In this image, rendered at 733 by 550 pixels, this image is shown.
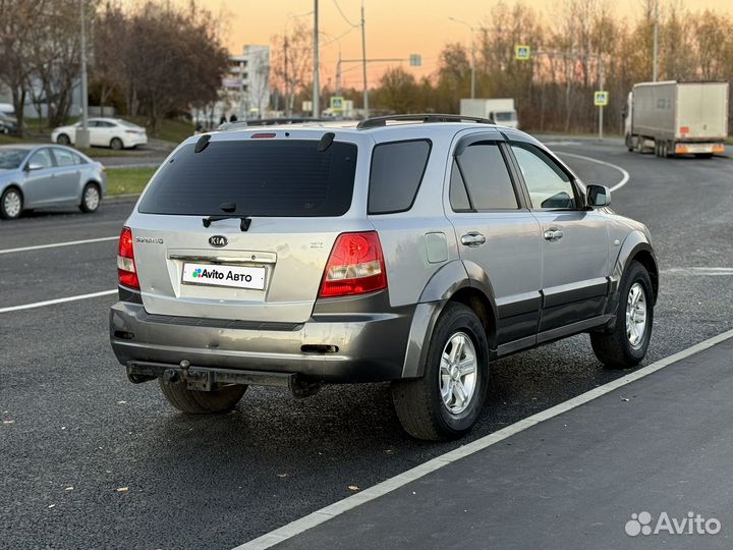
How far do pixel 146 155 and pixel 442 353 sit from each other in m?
46.8

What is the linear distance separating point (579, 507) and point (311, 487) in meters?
1.27

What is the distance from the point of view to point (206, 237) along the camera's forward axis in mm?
6020

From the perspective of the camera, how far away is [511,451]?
6.05 metres

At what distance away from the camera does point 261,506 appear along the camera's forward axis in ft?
17.1

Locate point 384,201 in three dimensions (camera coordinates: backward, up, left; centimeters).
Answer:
(-604, 38, -9)

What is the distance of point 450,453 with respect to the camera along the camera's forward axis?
6039 millimetres

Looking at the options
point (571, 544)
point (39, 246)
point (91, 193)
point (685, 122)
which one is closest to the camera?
point (571, 544)

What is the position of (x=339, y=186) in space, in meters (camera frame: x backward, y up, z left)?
(-5.93, 0.45, 0.14)

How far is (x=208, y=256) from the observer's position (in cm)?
602

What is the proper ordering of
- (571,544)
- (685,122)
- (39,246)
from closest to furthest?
1. (571,544)
2. (39,246)
3. (685,122)

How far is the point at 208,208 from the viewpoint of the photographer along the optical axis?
6141 millimetres

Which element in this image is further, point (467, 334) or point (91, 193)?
point (91, 193)

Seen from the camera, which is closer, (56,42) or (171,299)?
(171,299)

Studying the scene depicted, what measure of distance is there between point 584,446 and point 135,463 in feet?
7.67

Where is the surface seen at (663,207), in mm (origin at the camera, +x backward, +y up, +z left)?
(-23484, 1367, -5994)

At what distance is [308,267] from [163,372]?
0.99m

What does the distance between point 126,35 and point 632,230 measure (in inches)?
2508

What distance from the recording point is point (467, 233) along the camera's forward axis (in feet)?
21.2

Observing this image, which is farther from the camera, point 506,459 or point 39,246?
point 39,246

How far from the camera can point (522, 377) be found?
805 centimetres

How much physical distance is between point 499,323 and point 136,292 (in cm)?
207

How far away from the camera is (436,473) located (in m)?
5.68
